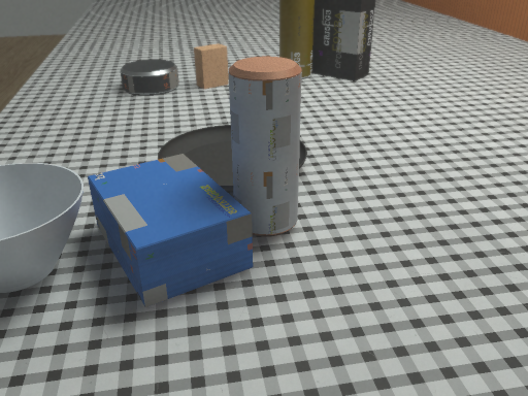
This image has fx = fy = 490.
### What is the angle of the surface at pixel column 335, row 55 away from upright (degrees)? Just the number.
0

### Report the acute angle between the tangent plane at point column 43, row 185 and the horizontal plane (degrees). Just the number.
66

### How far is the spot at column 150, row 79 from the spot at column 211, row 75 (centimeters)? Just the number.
9

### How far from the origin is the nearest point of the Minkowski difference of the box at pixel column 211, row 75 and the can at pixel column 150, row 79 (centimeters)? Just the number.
3

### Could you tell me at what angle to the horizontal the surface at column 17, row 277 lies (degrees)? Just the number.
59

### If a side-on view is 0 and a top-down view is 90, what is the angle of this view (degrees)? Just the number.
29

